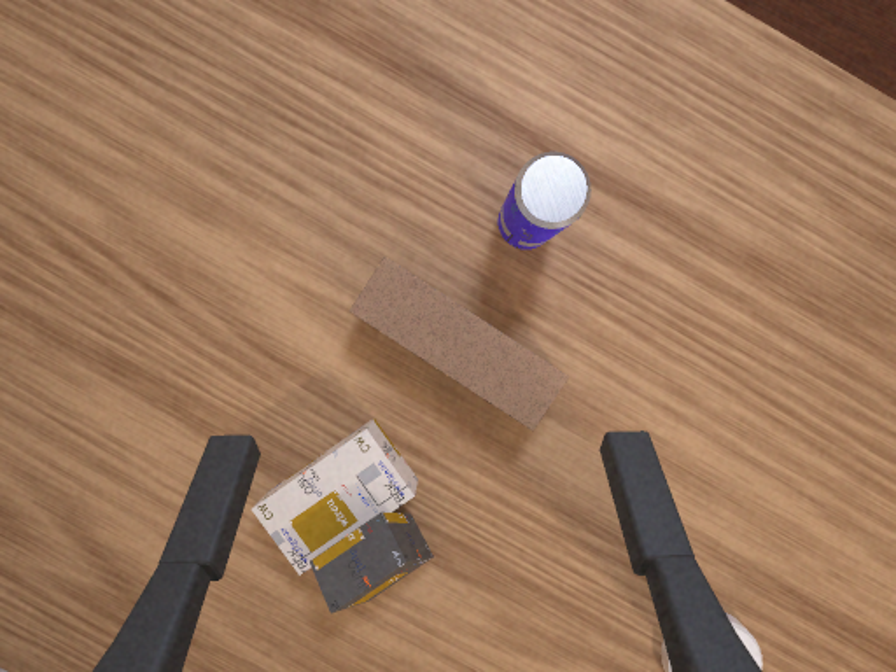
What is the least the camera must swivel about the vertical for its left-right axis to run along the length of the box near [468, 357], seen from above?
33°
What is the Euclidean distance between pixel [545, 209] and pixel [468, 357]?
14.0cm
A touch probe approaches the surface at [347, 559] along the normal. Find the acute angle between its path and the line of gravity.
28°
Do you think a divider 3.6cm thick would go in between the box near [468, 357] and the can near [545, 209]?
yes
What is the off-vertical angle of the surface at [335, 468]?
90°
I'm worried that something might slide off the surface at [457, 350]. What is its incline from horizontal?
0°
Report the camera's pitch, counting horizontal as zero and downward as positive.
87°
